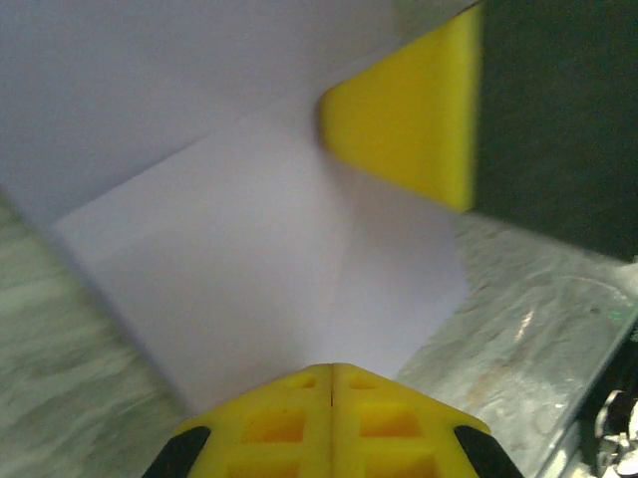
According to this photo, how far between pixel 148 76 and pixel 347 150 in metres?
0.04

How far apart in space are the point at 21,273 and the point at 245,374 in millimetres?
53

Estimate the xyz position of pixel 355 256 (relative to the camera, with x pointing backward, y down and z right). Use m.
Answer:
(-0.113, 0.005, 0.009)

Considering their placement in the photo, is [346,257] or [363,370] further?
[346,257]

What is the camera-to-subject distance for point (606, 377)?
0.872 ft

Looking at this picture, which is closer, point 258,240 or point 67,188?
point 67,188

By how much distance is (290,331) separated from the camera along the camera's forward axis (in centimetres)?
10.4

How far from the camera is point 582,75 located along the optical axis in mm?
63

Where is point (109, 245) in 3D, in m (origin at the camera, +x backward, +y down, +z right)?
(-0.075, 0.001, -0.041)

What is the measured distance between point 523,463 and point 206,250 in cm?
22.1

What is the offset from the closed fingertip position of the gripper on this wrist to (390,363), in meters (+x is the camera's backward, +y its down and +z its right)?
(-0.037, 0.006, 0.021)

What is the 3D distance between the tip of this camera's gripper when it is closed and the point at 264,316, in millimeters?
23

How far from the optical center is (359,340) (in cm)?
12.0

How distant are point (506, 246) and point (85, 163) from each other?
151mm

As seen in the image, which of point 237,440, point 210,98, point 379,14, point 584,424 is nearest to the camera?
point 237,440

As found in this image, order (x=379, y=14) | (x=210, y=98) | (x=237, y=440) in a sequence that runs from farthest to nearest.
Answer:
(x=379, y=14), (x=210, y=98), (x=237, y=440)

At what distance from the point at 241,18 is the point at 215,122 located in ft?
0.07

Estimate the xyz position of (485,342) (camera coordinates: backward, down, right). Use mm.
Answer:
(-165, 43, 69)

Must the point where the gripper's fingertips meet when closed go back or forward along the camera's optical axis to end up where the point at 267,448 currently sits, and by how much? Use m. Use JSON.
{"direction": "back", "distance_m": 0.035}

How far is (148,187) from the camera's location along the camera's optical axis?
0.254ft

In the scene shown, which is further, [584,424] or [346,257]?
[584,424]

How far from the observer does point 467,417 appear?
0.07m

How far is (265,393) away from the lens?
0.07m

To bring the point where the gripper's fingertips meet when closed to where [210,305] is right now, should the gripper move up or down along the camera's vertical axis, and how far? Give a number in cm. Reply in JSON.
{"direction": "up", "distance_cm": 2.0}

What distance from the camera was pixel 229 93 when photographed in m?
0.08

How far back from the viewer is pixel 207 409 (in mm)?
94

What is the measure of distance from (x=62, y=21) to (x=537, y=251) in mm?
187
